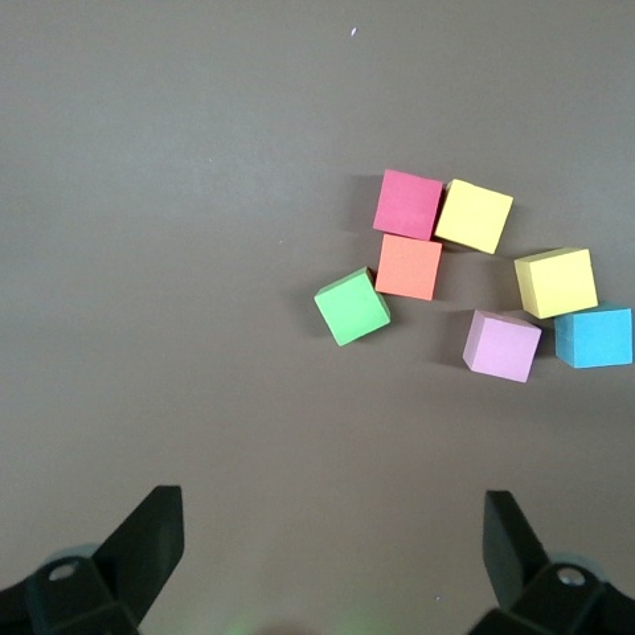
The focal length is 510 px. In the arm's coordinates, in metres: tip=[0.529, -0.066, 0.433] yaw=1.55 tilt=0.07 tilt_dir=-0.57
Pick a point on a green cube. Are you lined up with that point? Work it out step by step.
Green cube: at (352, 307)
Going straight down, the gripper lands at: (370, 328)
Error right in the picture ~ -0.018 m
Error up in the picture ~ 0.023 m
Picture right, in the arm's axes = (cos(yaw), sin(yaw)) = (cos(1.55), sin(1.55)) = (0.021, 1.000)
Picture up, in the arm's axes = (-sin(yaw), cos(yaw)) = (-1.000, 0.021)
Move = error right * picture right + error up * picture up = -0.018 * (0.021, 1.000) + 0.023 * (-1.000, 0.021) = (-0.023, -0.018) m
Goal = tip + move = (0.529, -0.066) + (-0.023, -0.018) = (0.506, -0.084) m
Distance to move = sqrt((-0.023)**2 + (-0.018)**2) = 0.029 m
Lined up (within 0.02 m)? 0.029 >= 0.02, so no
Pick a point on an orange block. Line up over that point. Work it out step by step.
Orange block: at (408, 267)
Going straight down, the gripper lands at: (370, 328)
Error right in the picture ~ 0.040 m
Error up in the picture ~ 0.063 m
Picture right, in the arm's axes = (cos(yaw), sin(yaw)) = (cos(1.55), sin(1.55)) = (0.021, 1.000)
Picture up, in the arm's axes = (-sin(yaw), cos(yaw)) = (-1.000, 0.021)
Move = error right * picture right + error up * picture up = 0.040 * (0.021, 1.000) + 0.063 * (-1.000, 0.021) = (-0.062, 0.041) m
Goal = tip + move = (0.529, -0.066) + (-0.062, 0.041) = (0.467, -0.025) m
Distance to move = sqrt((-0.062)**2 + 0.041**2) = 0.074 m
Lined up to begin with (within 0.02 m)? 0.074 >= 0.02, so no
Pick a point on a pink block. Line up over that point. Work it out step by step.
Pink block: at (502, 343)
Going straight down, the gripper lands at: (370, 328)
Error right in the picture ~ 0.137 m
Error up in the picture ~ -0.017 m
Picture right, in the arm's axes = (cos(yaw), sin(yaw)) = (cos(1.55), sin(1.55)) = (0.021, 1.000)
Picture up, in the arm's axes = (-sin(yaw), cos(yaw)) = (-1.000, 0.021)
Move = error right * picture right + error up * picture up = 0.137 * (0.021, 1.000) + (-0.017) * (-1.000, 0.021) = (0.020, 0.137) m
Goal = tip + move = (0.529, -0.066) + (0.020, 0.137) = (0.549, 0.071) m
Distance to move = sqrt(0.020**2 + 0.137**2) = 0.138 m
Lined up to begin with (within 0.02 m)? 0.138 >= 0.02, so no
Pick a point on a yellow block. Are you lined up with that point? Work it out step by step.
Yellow block: at (554, 278)
Going straight down, the gripper lands at: (370, 328)
Error right in the picture ~ 0.189 m
Error up in the picture ~ 0.050 m
Picture right, in the arm's axes = (cos(yaw), sin(yaw)) = (cos(1.55), sin(1.55)) = (0.021, 1.000)
Picture up, in the arm's axes = (-sin(yaw), cos(yaw)) = (-1.000, 0.021)
Move = error right * picture right + error up * picture up = 0.189 * (0.021, 1.000) + 0.050 * (-1.000, 0.021) = (-0.046, 0.190) m
Goal = tip + move = (0.529, -0.066) + (-0.046, 0.190) = (0.483, 0.124) m
Distance to move = sqrt((-0.046)**2 + 0.190**2) = 0.195 m
Lined up (within 0.02 m)? 0.195 >= 0.02, so no
